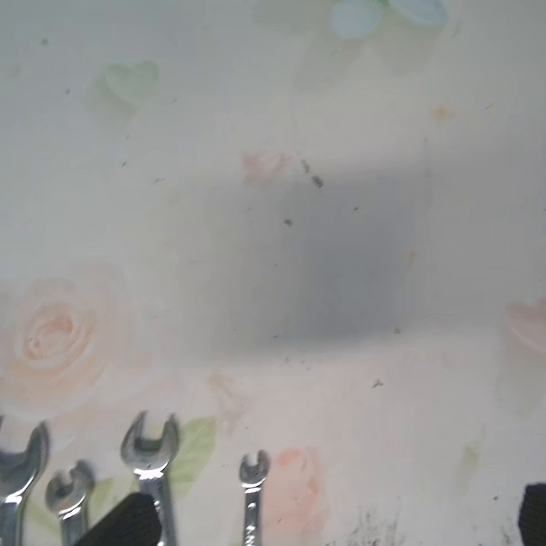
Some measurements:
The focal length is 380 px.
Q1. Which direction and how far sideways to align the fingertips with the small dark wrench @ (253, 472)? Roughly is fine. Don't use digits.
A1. Four centimetres to the left

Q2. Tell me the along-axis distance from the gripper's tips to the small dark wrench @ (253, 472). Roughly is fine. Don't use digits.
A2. Eight centimetres

